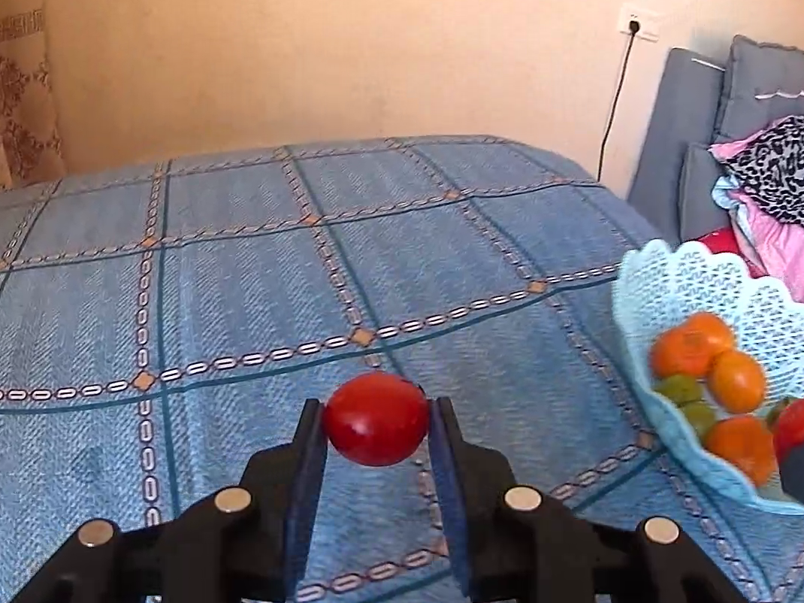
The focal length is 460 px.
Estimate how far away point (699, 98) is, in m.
1.13
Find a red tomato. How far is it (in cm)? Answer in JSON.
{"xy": [376, 419], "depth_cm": 11.3}
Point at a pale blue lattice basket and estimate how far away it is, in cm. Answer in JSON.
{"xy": [664, 287], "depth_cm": 27.8}
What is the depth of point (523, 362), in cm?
25.9
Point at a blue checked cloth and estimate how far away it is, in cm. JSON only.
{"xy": [42, 359], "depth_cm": 22.1}
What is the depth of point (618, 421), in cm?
22.9
